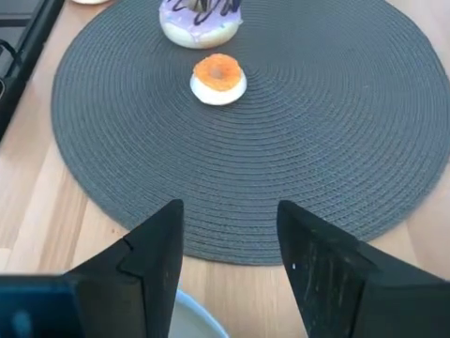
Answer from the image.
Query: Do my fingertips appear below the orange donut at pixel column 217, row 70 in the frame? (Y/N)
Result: Y
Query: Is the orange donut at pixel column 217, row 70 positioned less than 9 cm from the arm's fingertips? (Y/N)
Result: N
